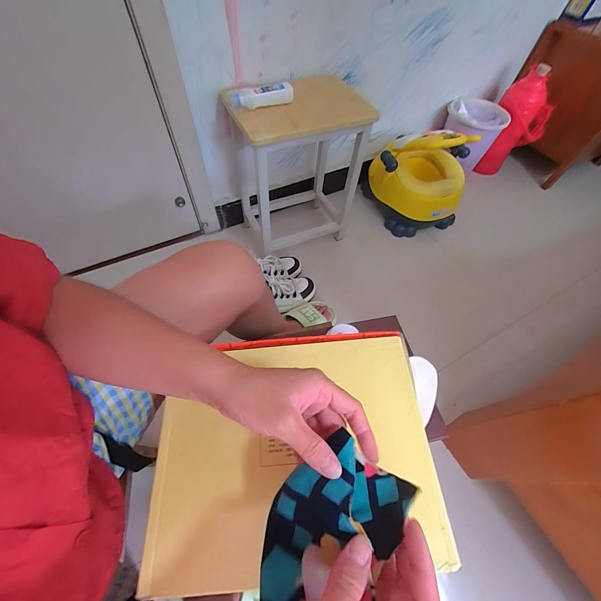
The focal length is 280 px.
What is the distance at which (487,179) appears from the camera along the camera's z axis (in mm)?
1334

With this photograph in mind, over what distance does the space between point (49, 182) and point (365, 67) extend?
1.037m

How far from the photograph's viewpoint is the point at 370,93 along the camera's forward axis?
906mm

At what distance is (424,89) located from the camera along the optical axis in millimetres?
998

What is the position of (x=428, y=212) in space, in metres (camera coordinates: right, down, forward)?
(0.455, -0.312, 1.003)

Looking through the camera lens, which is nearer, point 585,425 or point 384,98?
point 585,425

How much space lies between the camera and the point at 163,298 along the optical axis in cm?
35.4

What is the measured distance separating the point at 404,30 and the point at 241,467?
111.3cm

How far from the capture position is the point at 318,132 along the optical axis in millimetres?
661

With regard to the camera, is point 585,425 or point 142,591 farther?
point 585,425

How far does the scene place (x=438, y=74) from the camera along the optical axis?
38.56 inches

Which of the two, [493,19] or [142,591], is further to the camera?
[493,19]

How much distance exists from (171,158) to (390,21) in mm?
716

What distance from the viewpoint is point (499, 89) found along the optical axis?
1207 mm

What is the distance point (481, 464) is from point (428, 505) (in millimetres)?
463

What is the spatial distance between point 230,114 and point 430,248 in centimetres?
80.9

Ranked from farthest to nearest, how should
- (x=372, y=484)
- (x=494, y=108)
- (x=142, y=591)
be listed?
1. (x=494, y=108)
2. (x=142, y=591)
3. (x=372, y=484)

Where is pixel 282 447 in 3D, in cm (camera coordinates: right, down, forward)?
(-1.9, 15.3, 29.4)

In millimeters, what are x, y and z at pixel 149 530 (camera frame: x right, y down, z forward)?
(-147, 223, 274)

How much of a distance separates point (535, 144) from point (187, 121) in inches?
54.85

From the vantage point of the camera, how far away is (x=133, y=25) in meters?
0.665

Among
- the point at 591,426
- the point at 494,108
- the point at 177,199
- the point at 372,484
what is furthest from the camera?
the point at 494,108

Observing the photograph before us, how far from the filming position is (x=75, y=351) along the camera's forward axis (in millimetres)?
250
